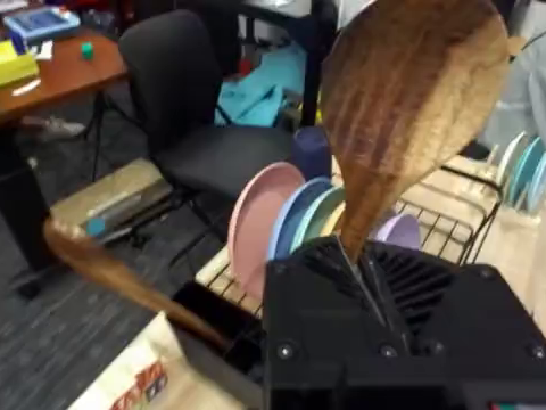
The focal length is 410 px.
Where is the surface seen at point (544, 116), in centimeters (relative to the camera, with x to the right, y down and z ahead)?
(68.4, -22.3, 107.8)

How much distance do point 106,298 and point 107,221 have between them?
390mm

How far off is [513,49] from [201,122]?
50.43 inches

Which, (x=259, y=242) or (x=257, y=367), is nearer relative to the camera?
(x=257, y=367)

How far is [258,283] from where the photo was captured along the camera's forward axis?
1.783 ft

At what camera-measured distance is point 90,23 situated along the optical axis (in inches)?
121.91

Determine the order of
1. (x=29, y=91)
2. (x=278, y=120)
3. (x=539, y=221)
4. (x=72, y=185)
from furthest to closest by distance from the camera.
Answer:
1. (x=72, y=185)
2. (x=278, y=120)
3. (x=29, y=91)
4. (x=539, y=221)

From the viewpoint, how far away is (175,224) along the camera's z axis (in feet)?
6.494

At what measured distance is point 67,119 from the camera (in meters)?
2.698

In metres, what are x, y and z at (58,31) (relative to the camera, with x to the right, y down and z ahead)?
(-0.822, -0.664, 1.559)

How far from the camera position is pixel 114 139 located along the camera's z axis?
2525 millimetres

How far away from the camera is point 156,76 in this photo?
1.355 metres

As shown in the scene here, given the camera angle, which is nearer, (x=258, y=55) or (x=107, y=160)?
(x=107, y=160)

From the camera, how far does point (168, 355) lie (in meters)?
0.499

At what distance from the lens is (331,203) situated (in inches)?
18.52

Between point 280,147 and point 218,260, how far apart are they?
1040 mm

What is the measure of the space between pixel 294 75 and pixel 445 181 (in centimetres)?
157.0
